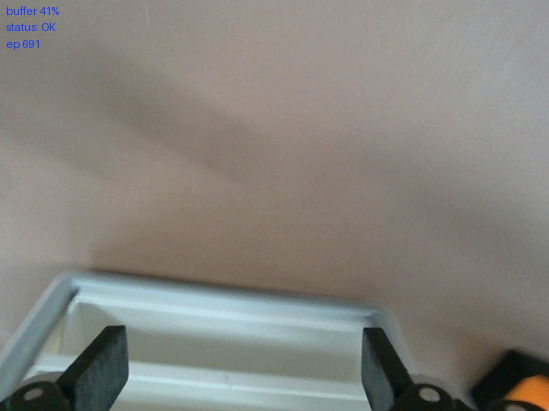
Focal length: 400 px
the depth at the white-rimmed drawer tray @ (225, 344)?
Close to 0.353 m.
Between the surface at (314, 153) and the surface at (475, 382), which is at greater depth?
It's the surface at (475, 382).
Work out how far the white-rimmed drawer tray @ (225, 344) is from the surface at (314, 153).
Estimated: 0.186 m.
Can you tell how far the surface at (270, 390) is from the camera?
It's roughly 0.275 m from the lens.
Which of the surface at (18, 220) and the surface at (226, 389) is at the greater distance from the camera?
It would be the surface at (18, 220).
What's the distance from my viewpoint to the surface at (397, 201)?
That's 0.307 m.
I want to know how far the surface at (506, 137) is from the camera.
The surface at (506, 137) sits about 0.281 m away.
